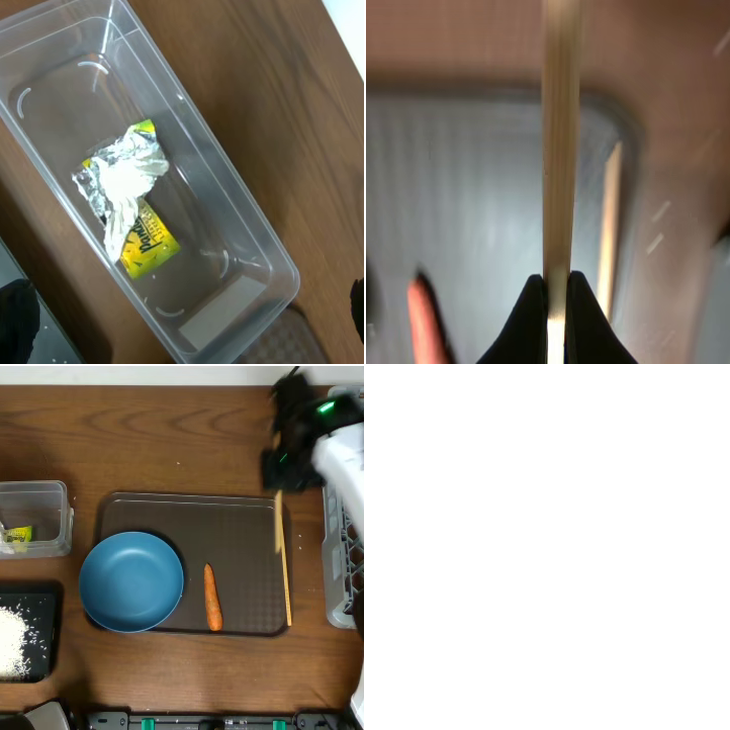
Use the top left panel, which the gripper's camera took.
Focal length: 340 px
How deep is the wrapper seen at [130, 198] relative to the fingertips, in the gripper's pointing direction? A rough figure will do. about 20 centimeters
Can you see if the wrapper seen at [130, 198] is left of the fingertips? yep
